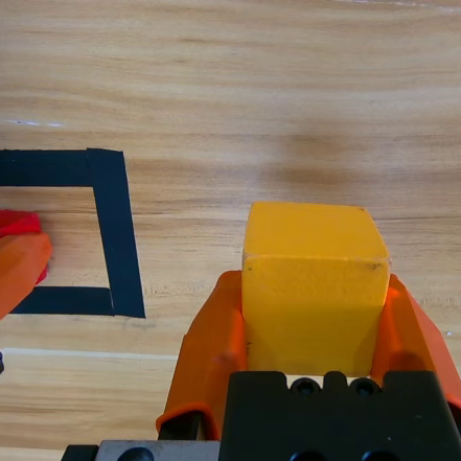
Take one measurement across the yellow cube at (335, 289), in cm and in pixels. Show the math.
Actual size ≈ 4.0 cm
Edges: (243, 286), (385, 292)
Apparent size = √((385 - 243)² + (292 - 286)²) = 142 px
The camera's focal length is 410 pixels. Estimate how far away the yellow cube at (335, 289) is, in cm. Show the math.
Distance from the camera = focal length × actual size / apparent size = 410 × 4.0 / 142 = 11.5 cm
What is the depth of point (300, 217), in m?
0.131
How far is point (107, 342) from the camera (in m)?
0.264
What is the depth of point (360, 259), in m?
0.111
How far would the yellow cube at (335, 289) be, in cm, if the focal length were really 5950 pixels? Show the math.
Distance from the camera = focal length × actual size / apparent size = 5950 × 4.0 / 142 = 167.6 cm
